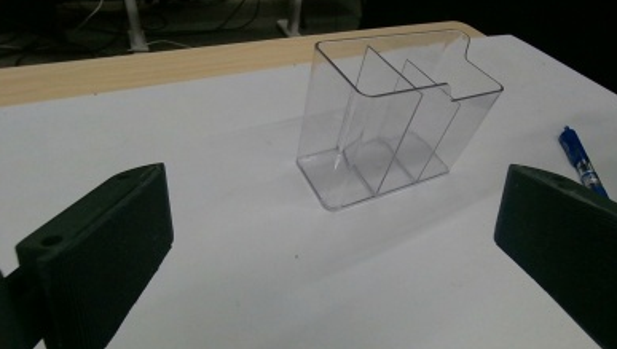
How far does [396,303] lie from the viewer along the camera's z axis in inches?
8.38

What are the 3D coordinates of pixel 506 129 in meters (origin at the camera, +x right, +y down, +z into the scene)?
(0.207, -0.047, 0.359)

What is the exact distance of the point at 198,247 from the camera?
219mm

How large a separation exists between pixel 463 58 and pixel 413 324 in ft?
0.64

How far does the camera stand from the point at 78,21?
4.945ft

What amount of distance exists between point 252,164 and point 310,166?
1.86 inches

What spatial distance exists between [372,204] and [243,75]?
7.65 inches

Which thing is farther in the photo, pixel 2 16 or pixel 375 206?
pixel 2 16

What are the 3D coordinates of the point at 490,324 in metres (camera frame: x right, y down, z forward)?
(0.112, 0.093, 0.212)

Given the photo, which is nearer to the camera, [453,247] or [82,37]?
[453,247]

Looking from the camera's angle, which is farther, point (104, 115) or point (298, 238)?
point (104, 115)

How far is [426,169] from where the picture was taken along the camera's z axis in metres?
0.28

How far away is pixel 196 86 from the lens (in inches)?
13.09

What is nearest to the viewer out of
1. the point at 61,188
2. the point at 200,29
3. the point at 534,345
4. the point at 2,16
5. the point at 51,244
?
the point at 51,244

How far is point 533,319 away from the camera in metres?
0.22

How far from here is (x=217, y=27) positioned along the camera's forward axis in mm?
1675

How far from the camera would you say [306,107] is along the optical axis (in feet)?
0.79

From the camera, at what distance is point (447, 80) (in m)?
0.27

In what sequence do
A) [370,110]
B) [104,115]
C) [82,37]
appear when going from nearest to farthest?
[370,110] → [104,115] → [82,37]

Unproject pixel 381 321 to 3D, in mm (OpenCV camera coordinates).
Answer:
(43, 87, 204)

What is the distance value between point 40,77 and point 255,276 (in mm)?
308

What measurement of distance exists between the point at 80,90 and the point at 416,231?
0.34m

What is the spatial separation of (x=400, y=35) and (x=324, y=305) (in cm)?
18.9
